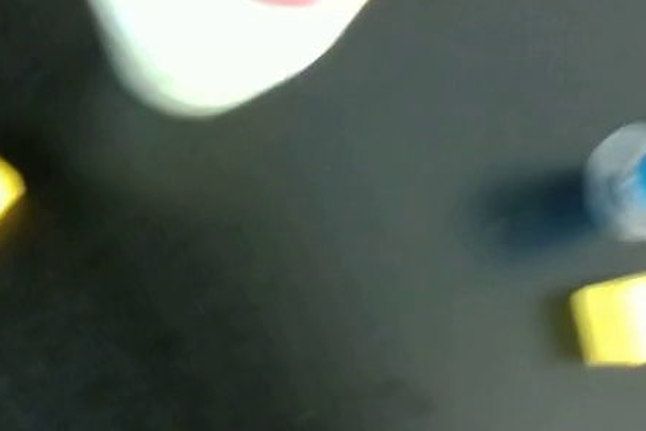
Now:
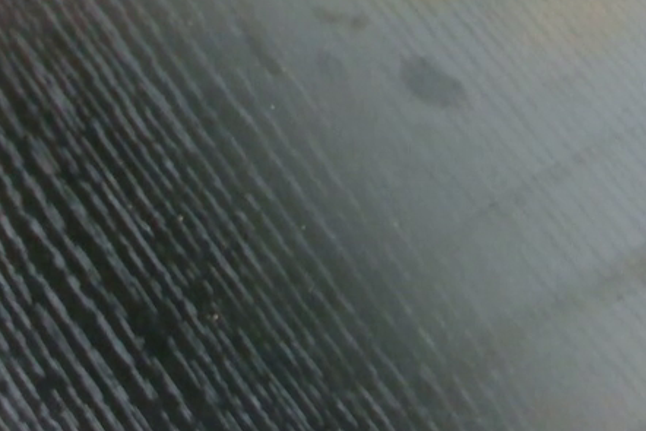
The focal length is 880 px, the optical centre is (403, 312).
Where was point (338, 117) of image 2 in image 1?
out of view
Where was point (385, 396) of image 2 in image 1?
out of view
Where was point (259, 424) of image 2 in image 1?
out of view
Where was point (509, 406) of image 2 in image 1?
out of view
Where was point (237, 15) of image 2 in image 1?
out of view
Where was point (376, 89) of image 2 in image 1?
out of view
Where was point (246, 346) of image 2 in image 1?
out of view
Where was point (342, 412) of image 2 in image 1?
out of view
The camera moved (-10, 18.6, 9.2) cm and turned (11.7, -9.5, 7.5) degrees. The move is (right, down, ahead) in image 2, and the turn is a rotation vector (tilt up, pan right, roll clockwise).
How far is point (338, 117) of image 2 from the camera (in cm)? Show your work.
In image 1: out of view, so can't triangulate
Depth ≈ 21.0 cm
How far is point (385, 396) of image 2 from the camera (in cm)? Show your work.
In image 1: out of view, so can't triangulate
Depth ≈ 19.3 cm
